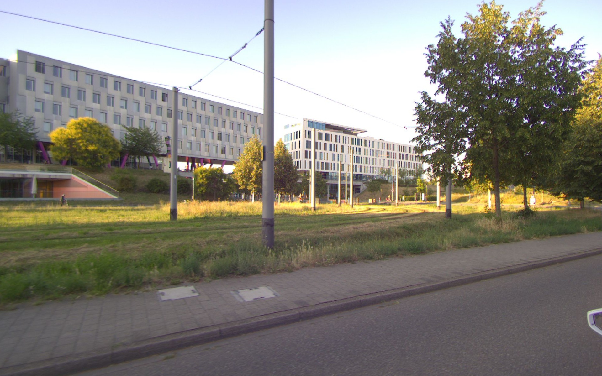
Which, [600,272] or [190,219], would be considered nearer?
[600,272]

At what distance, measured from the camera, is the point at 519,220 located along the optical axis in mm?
14267

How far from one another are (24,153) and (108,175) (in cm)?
2768

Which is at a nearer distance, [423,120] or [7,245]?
[7,245]

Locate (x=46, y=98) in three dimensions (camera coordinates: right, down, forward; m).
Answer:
(-50.89, -17.48, 61.11)

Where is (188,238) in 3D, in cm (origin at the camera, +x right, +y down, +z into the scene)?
(-292, 119, 786)

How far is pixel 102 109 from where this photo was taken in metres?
68.5

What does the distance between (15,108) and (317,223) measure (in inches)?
2574

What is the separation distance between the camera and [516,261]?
676 centimetres

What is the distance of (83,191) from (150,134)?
679 inches

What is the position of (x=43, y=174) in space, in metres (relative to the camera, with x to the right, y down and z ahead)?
(-41.51, -2.38, 49.36)

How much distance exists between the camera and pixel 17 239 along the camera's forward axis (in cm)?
761

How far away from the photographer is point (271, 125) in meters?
8.42

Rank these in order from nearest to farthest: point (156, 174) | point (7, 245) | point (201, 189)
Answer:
point (7, 245)
point (201, 189)
point (156, 174)

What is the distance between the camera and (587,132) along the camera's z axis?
21139 millimetres

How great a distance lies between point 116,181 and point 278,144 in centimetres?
2805

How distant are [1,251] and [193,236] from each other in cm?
365

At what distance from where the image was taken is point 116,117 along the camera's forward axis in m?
70.7

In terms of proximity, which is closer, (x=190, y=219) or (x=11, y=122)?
(x=190, y=219)

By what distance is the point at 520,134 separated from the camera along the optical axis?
1141 cm

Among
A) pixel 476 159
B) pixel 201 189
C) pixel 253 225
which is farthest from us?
pixel 201 189

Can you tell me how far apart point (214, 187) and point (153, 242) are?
51.0 metres

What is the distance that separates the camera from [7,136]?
5096 centimetres
